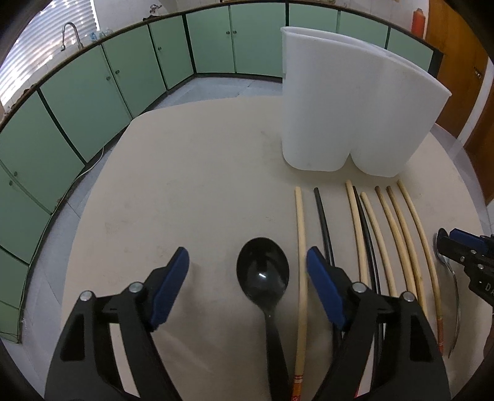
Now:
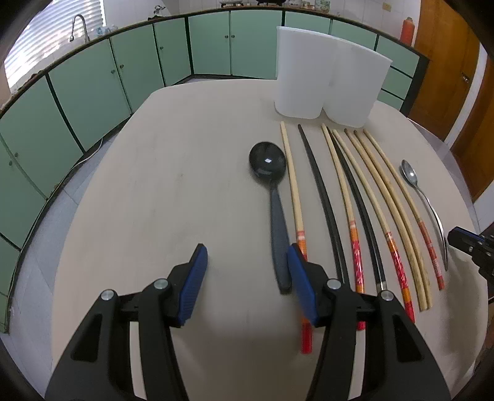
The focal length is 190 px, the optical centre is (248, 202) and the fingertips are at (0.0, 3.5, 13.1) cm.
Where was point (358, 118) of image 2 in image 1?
[394, 167]
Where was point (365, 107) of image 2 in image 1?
[405, 154]
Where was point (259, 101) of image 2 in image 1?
[261, 134]
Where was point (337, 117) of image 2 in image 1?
[367, 166]
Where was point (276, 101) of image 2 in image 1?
[285, 141]
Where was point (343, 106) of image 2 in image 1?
[378, 155]
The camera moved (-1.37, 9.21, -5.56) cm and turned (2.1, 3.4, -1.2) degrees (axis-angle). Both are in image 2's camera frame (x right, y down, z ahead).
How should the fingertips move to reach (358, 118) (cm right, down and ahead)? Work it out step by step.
Match in image 1: (394, 167)
Lens distortion: too large to triangulate
Estimated depth ~ 21.7 cm
Right of the camera ~ 15.5 cm
Down from the camera ~ -11.9 cm
Offset = (right, down, depth) - fingertips = (15.5, -11.9, 21.7) - (0.0, 3.5, 13.1) = (15.5, -15.4, 8.6) cm
Is that point where the fingertips would close? no
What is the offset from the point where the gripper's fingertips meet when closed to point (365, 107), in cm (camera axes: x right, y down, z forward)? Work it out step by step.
Match in image 1: (405, 154)
Lens distortion: too large to triangulate
Estimated depth ~ 20.0 cm
Right of the camera ~ 16.0 cm
Down from the camera ~ -13.1 cm
Offset = (right, down, depth) - fingertips = (16.0, -13.1, 20.0) - (0.0, 3.5, 13.1) = (16.0, -16.6, 6.9) cm
Is that point where the fingertips would close? no
